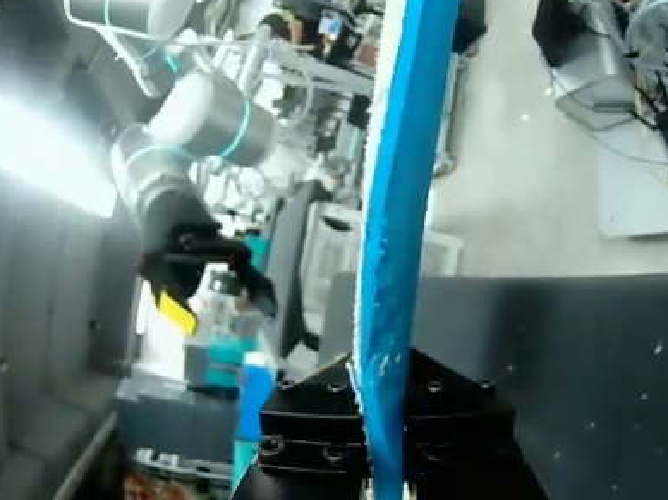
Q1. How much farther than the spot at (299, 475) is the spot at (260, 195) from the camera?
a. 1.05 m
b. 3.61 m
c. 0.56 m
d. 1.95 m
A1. b.

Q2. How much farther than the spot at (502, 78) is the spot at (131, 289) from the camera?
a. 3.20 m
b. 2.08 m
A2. a.

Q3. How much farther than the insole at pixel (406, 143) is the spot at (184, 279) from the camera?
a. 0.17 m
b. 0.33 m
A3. b.

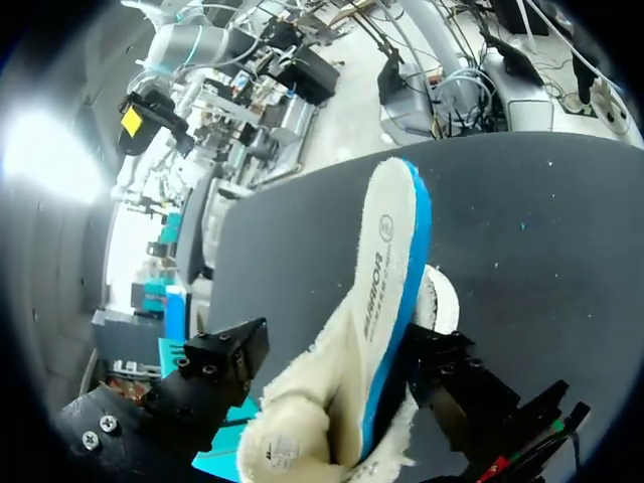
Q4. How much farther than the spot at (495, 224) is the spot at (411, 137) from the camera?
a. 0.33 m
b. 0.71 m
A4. b.

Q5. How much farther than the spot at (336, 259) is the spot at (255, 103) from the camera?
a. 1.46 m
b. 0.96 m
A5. a.

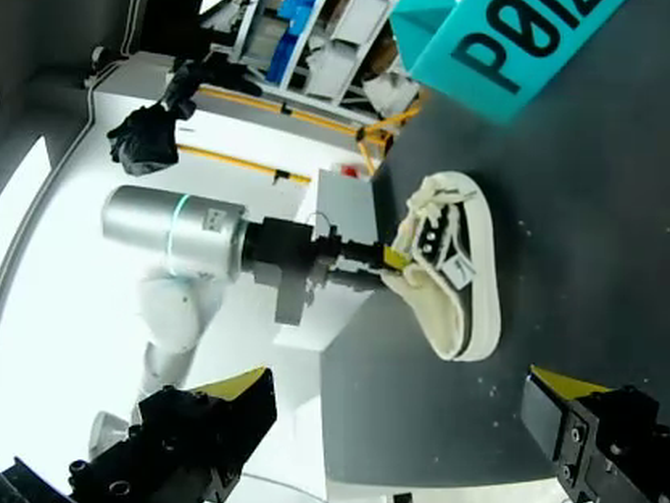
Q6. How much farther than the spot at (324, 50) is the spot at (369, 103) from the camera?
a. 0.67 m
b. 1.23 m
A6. a.

